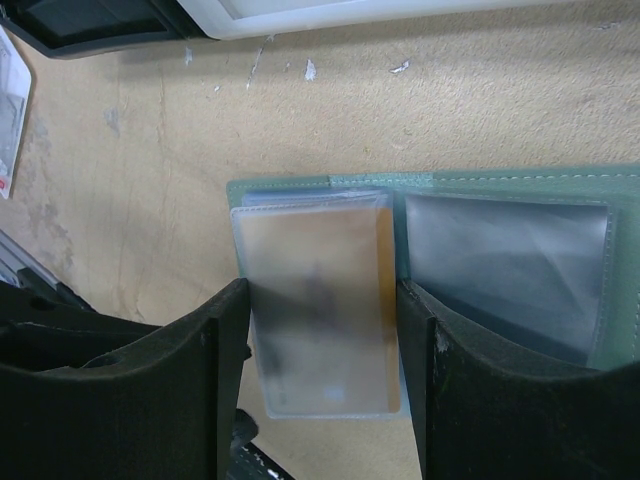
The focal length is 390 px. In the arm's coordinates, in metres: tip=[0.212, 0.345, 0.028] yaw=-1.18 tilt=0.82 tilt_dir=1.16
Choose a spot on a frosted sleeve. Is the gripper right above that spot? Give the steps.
Frosted sleeve: pixel (310, 300)
Going straight down, the gripper lands at: (323, 287)
Error right in the image ≈ 0.001 m
Error up in the image ≈ -0.001 m
Image right, in the arm's axes = (cos(yaw), sin(yaw)) = (cos(-1.18), sin(-1.18)) = (0.381, -0.925)
Image up, in the arm's axes = (-sin(yaw), cos(yaw)) = (0.925, 0.381)
Move = error right · image right + error up · image up = 0.001 · (0.381, -0.925) + (-0.001) · (0.925, 0.381) = (-0.001, -0.001) m
New position = tip + move = (0.212, 0.345) + (-0.001, -0.001) = (0.211, 0.344) m
Distance to move = √((-0.001)² + (-0.001)²) = 0.001 m
Lined up (within 0.02 m)? 0.001 < 0.02, so yes
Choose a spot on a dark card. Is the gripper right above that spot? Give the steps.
Dark card: pixel (500, 270)
Going straight down, the gripper lands at: (323, 287)
Error right in the image ≈ 0.058 m
Error up in the image ≈ 0.016 m
Image right, in the arm's axes = (cos(yaw), sin(yaw)) = (cos(-1.18), sin(-1.18)) = (0.381, -0.925)
Image up, in the arm's axes = (-sin(yaw), cos(yaw)) = (0.925, 0.381)
Move = error right · image right + error up · image up = 0.058 · (0.381, -0.925) + 0.016 · (0.925, 0.381) = (0.037, -0.048) m
New position = tip + move = (0.212, 0.345) + (0.037, -0.048) = (0.249, 0.297) m
Distance to move = √(0.037² + (-0.048)²) = 0.061 m
Lined up (within 0.02 m)? 0.061 ≥ 0.02, so no
